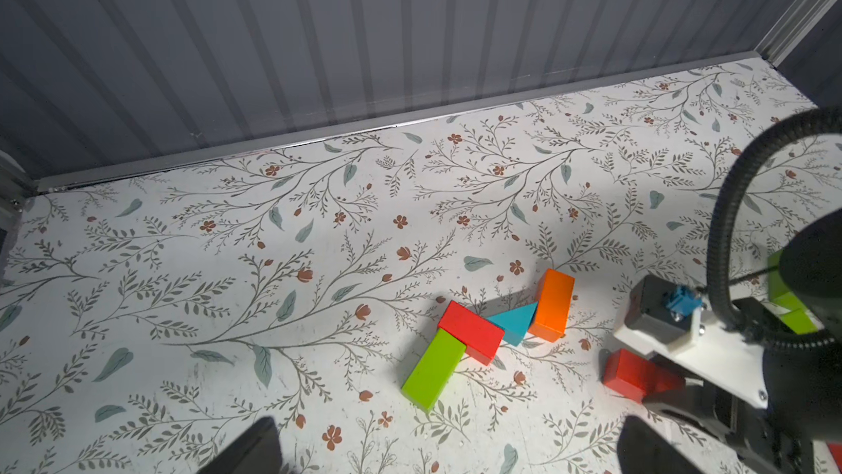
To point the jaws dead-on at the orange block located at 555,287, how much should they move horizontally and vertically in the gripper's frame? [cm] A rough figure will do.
right: 11 centimetres and down: 11 centimetres
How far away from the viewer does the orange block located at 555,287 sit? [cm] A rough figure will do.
35 centimetres
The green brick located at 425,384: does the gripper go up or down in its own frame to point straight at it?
down
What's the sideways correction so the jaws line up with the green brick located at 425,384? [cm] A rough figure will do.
left: 2 centimetres
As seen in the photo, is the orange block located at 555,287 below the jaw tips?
no
